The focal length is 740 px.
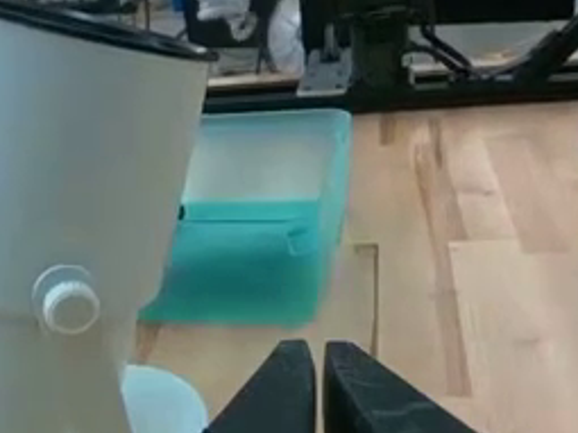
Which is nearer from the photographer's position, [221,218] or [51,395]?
[51,395]

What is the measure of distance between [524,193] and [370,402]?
50.4cm

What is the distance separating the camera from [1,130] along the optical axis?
0.718 feet

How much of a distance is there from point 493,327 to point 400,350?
0.184ft

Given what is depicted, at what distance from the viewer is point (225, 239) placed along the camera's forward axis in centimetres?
44.4

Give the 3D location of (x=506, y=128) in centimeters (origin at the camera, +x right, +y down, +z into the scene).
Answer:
(19.8, -8.0, 68.4)

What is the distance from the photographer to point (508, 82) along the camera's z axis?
2.427ft

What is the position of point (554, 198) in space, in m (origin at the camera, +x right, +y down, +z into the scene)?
(0.193, -0.013, 0.546)

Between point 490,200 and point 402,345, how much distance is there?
0.188 m

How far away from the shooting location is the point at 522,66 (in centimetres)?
73.6

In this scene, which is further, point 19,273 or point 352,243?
point 352,243

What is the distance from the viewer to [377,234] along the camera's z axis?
0.519 metres

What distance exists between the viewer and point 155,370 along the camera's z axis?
1.270 feet

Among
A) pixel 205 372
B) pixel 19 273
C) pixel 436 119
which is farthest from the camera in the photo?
pixel 436 119

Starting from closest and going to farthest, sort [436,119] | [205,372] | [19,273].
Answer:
[19,273], [205,372], [436,119]

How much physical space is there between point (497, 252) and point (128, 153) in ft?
1.027

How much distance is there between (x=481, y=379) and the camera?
0.377 metres

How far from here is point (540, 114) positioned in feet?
2.319

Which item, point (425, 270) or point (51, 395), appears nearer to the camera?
point (51, 395)

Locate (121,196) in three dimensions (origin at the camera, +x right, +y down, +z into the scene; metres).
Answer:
(-0.055, -0.006, 0.237)

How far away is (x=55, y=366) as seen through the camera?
23.8 cm

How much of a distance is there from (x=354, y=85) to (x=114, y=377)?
54.3 centimetres

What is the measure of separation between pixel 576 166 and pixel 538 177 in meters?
0.037
